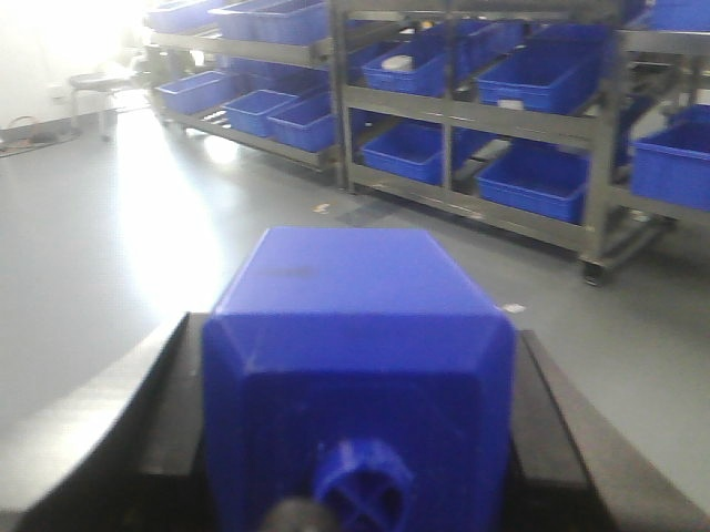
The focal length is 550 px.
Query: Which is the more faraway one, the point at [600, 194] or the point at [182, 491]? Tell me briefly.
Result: That's the point at [600, 194].
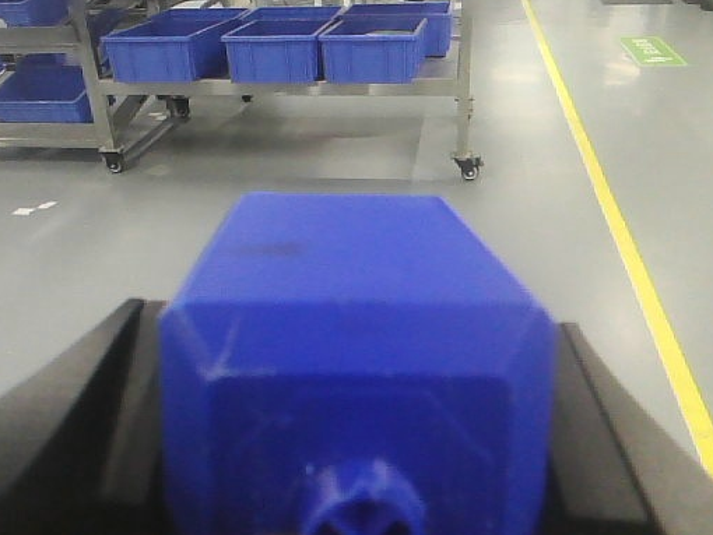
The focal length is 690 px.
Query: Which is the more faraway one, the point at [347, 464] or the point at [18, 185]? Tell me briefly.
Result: That's the point at [18, 185].
